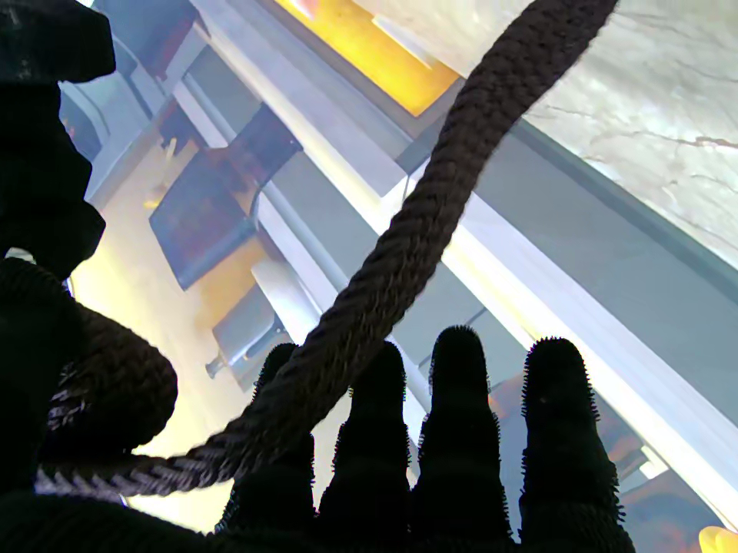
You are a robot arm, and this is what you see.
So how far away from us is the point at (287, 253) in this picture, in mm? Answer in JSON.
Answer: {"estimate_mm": 504}
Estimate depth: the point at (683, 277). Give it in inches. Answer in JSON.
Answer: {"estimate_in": 13.2}
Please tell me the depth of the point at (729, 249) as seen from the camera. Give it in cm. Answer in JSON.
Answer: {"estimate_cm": 30.3}
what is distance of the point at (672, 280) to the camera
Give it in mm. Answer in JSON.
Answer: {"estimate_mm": 337}
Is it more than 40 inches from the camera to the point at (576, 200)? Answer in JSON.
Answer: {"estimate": false}
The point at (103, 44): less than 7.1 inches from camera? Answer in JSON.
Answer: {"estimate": true}
